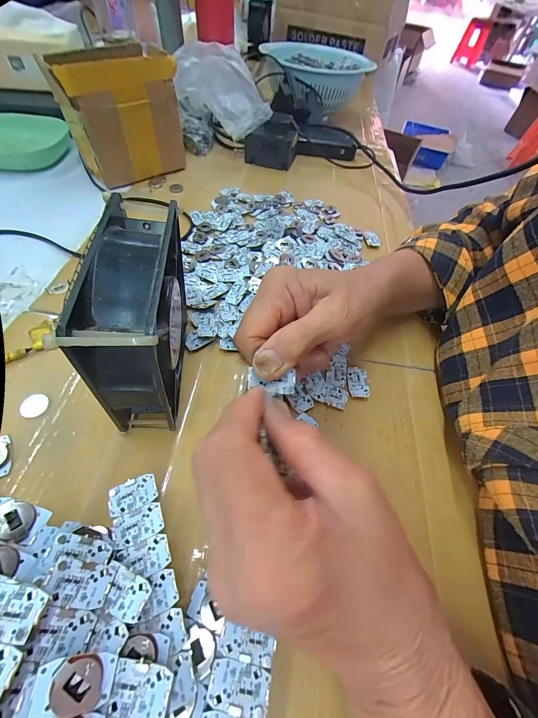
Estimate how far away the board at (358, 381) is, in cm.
25.4
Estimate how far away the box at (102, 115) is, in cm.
38.1
